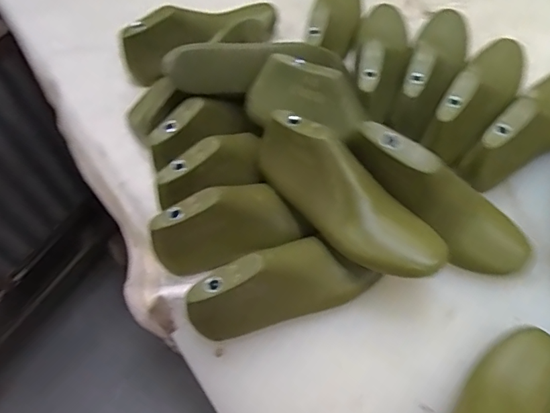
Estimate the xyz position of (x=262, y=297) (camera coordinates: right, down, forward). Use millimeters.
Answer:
(-11, 90, 466)

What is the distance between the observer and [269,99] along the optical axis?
553 millimetres

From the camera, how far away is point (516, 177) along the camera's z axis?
1.895 ft

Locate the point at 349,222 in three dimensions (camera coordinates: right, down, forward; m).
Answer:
(0.075, 0.016, 0.464)

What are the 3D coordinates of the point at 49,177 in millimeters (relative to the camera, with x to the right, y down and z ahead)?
(-465, -58, 1027)

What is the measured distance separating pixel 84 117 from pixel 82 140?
3.6 centimetres

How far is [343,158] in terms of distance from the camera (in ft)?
1.539

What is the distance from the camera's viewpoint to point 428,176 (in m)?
0.452

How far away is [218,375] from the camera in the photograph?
0.484 m

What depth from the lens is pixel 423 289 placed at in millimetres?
501

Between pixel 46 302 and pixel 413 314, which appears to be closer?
pixel 413 314

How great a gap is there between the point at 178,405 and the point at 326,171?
3.088 feet

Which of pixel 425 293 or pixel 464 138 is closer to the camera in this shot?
pixel 425 293

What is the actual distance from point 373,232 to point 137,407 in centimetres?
98.6

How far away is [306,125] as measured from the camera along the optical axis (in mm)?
490

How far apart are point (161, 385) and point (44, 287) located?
372mm

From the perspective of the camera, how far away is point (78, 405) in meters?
1.210

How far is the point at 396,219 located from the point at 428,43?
1.130 feet

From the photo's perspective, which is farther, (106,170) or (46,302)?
(46,302)

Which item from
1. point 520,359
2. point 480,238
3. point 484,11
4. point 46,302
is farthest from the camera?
point 46,302

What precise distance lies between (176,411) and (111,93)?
820mm

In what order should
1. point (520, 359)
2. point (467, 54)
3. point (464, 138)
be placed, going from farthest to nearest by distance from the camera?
point (467, 54) → point (464, 138) → point (520, 359)

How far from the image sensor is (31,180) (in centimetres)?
99.4
